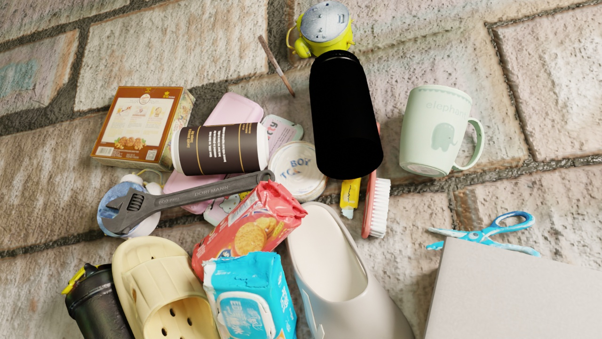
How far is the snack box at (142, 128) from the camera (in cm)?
74.7
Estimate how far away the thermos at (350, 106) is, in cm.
61.1
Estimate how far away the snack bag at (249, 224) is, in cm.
57.6
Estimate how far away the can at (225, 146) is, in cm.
61.9
